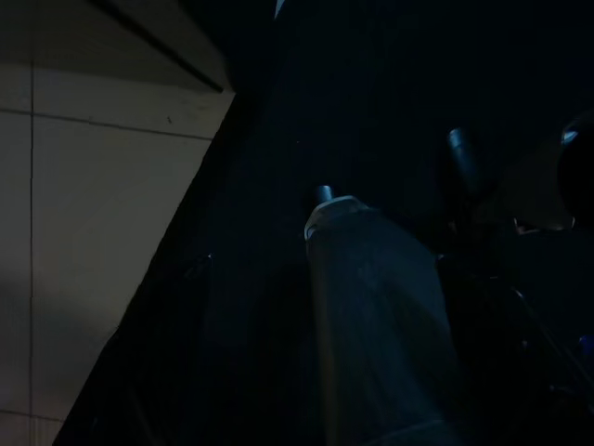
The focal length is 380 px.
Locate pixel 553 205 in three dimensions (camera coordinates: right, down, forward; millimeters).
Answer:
(233, -15, 344)

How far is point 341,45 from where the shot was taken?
58.8cm

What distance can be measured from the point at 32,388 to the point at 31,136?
0.56 metres

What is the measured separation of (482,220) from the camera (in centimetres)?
55.5

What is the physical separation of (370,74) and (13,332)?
2.972ft

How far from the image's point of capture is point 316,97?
0.60m

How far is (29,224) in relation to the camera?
2.456ft

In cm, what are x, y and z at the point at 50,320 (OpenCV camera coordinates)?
(-53.9, 21.1, 80.1)

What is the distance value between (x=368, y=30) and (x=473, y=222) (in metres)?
0.34

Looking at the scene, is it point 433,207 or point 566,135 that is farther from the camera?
point 433,207

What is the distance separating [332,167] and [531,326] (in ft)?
1.82

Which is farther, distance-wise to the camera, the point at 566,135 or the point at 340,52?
the point at 340,52

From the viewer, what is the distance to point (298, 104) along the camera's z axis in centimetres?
60.1

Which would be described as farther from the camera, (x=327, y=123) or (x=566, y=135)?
(x=327, y=123)

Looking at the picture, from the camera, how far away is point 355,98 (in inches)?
23.53

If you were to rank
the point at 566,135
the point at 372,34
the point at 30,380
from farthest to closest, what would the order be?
the point at 30,380 > the point at 372,34 > the point at 566,135

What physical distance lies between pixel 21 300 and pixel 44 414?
27.0 cm

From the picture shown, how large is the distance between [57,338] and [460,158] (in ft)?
2.90

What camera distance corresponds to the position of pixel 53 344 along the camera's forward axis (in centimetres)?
81.0

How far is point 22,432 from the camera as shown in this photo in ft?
2.80

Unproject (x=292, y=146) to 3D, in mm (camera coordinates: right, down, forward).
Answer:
(-13, -125, 620)

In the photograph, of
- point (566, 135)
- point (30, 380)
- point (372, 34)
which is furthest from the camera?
point (30, 380)

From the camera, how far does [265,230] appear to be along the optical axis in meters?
0.65
